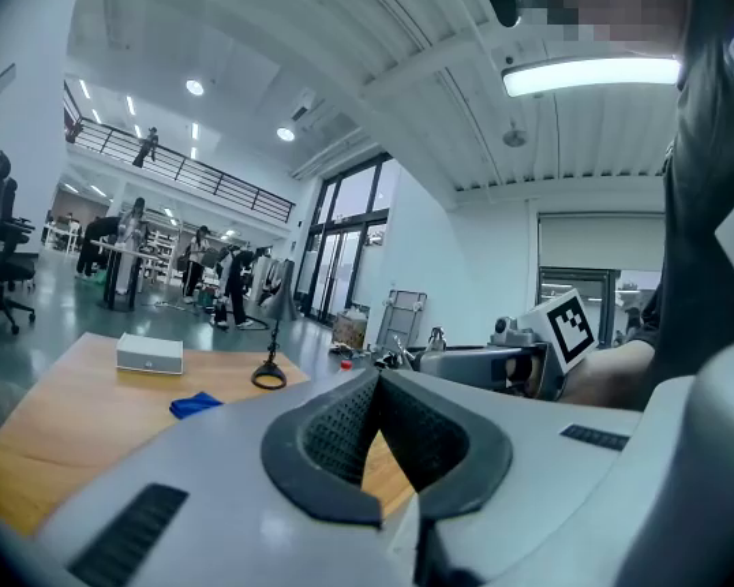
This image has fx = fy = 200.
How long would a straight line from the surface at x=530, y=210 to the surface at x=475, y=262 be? Estimated: 98.7 centimetres.
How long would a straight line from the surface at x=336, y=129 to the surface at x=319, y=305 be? Estimated: 419.4 centimetres.
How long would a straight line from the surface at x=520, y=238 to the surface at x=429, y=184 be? Estimated: 132.0 centimetres.
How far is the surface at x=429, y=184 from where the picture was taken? The depth is 223.4 centimetres.
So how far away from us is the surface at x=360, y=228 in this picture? The depth is 425.1 centimetres.
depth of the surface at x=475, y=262 Roughly 243.1 centimetres from the viewpoint.
